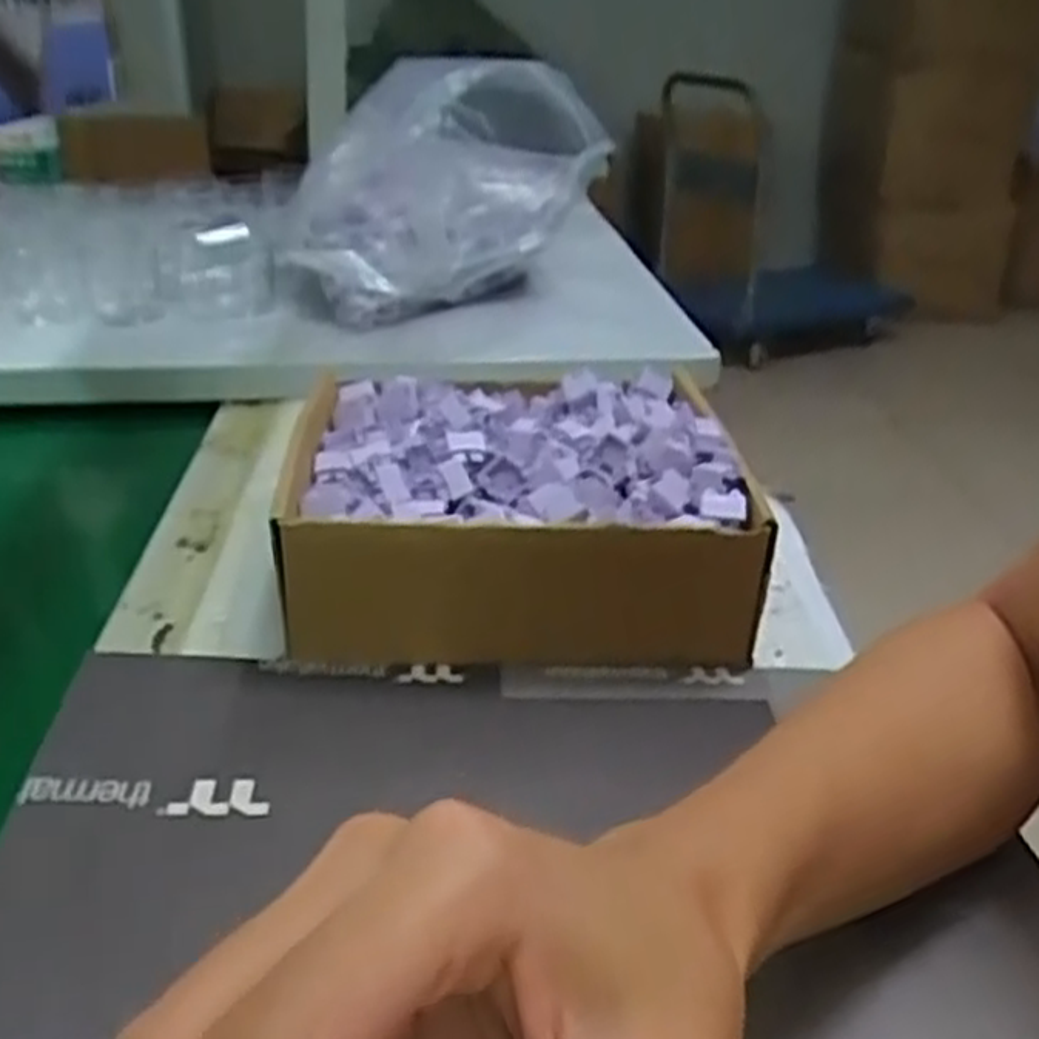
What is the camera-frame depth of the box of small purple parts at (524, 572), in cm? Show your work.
Opposite edges: (273, 509), (763, 610)
Real span across the view: about 24.0 cm
Apparent span = sqrt((763 - 273)^2 + (610 - 509)^2) = 500 px
Focal length: about 1090 px
Depth = focal length * real span / apparent span = 1090 * 24.0 / 500 = 52.3 cm
